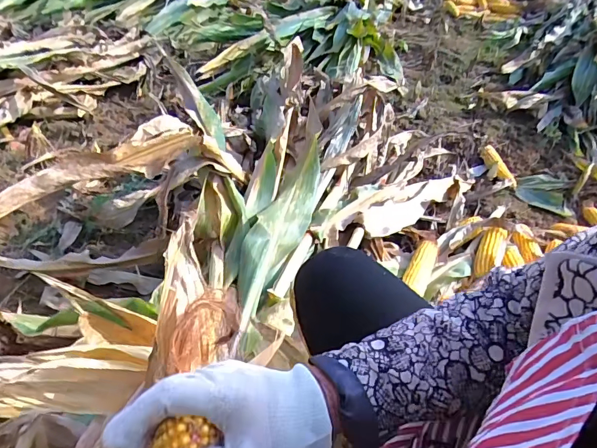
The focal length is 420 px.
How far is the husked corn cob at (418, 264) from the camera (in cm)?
98.2
